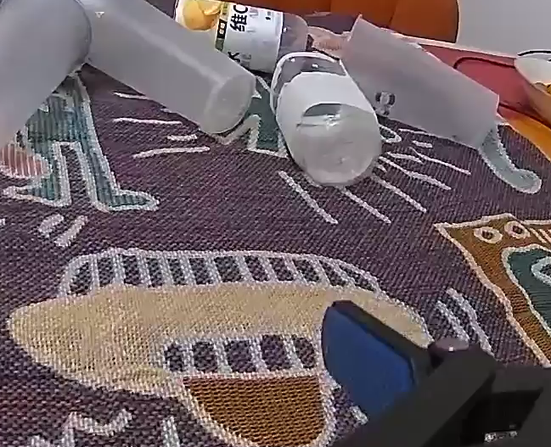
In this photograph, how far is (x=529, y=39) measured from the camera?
121.4cm

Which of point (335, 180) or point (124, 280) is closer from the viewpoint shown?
point (124, 280)

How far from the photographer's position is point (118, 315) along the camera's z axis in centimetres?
29.4

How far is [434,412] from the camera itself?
0.275 ft

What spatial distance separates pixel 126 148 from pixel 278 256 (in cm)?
13.9

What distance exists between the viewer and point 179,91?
0.453 meters

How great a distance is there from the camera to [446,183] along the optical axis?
0.483 meters

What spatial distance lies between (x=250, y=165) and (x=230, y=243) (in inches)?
3.75

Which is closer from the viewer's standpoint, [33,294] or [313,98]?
[33,294]

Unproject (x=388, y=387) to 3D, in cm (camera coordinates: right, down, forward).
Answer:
(2.2, 3.1, 11.6)

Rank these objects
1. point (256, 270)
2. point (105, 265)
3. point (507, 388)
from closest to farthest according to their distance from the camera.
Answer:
point (507, 388), point (105, 265), point (256, 270)

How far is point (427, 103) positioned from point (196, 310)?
0.316 metres

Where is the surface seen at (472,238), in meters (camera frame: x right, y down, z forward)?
(0.137, 0.013, 0.424)

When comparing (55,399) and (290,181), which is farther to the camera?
(290,181)

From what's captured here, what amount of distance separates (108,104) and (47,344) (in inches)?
9.68

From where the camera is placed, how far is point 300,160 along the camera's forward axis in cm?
43.4

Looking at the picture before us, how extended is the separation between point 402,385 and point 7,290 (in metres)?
0.235

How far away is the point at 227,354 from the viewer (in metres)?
0.295

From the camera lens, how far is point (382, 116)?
0.554 metres

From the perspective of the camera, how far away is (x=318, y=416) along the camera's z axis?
277 mm

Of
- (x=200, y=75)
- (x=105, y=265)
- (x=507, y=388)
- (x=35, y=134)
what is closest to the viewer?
(x=507, y=388)

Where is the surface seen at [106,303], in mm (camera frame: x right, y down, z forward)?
(-81, 40, 298)

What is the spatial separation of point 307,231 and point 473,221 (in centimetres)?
13.3
